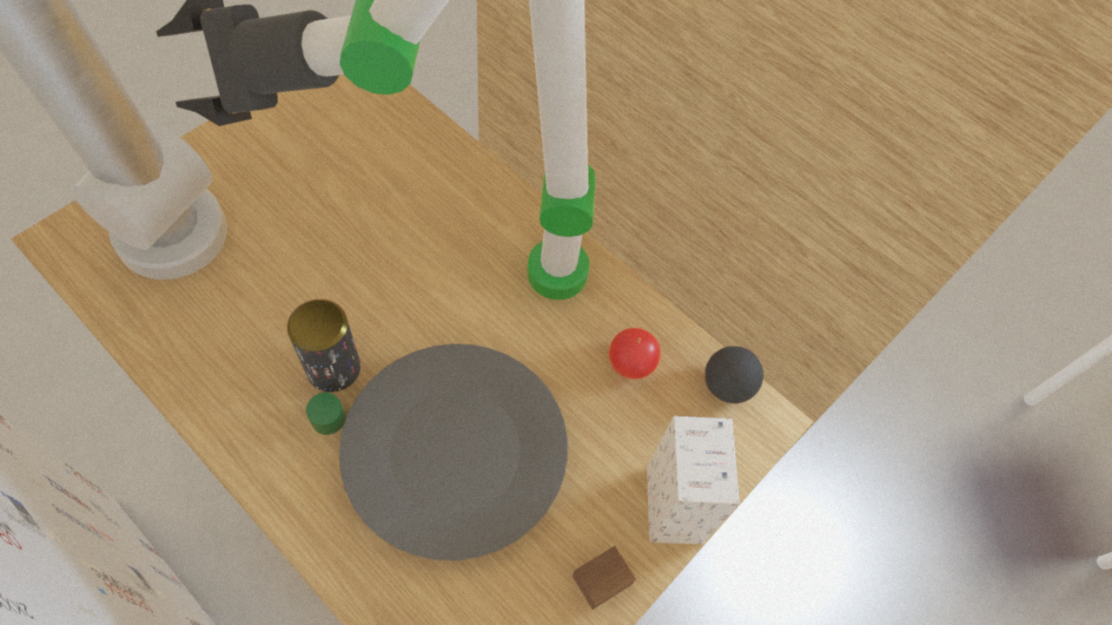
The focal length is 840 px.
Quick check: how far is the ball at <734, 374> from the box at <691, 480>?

20.8 cm

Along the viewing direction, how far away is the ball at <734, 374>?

99.8 cm

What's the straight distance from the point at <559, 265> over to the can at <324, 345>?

31.0 cm

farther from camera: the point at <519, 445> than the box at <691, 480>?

yes

